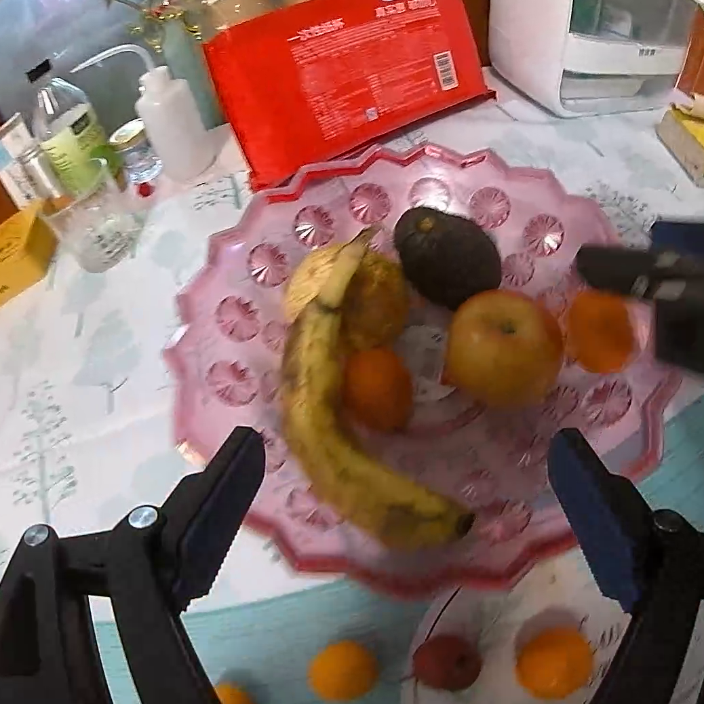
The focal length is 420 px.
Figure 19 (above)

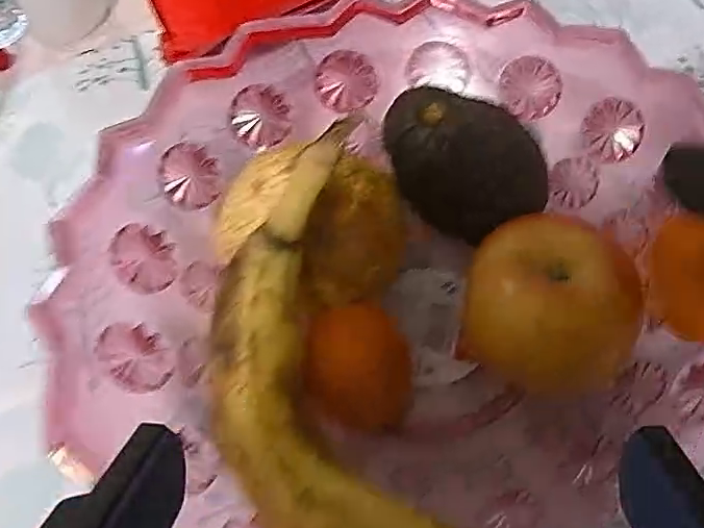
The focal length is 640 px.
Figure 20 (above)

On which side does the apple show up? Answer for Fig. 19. Right
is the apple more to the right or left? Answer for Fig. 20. Right
